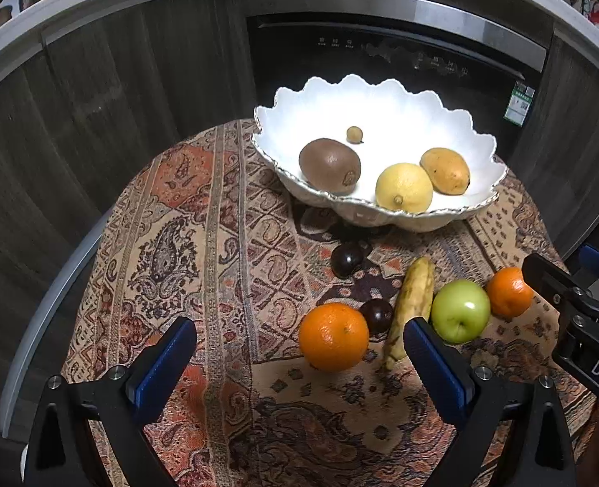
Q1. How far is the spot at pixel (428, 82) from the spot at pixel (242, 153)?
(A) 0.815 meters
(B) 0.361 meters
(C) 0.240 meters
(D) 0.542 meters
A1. (B)

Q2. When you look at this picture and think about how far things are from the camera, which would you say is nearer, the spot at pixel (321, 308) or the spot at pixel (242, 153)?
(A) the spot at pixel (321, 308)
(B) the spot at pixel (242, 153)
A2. (A)

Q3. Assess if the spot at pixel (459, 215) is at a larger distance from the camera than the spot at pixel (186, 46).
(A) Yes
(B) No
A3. (B)

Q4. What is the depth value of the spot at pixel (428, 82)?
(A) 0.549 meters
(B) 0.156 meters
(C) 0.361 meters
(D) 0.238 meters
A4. (C)

